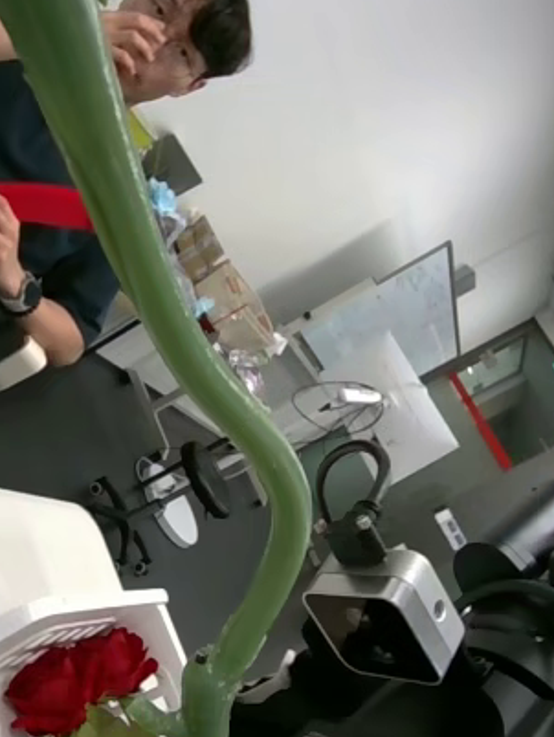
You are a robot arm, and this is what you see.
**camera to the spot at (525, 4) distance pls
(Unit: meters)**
3.046

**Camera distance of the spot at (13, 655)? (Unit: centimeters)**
56.5

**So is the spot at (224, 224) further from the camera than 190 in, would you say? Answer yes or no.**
No.

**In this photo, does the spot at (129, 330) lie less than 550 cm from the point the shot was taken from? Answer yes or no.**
Yes.

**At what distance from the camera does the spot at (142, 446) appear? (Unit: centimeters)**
369.9

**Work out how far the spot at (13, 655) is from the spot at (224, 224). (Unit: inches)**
110.1

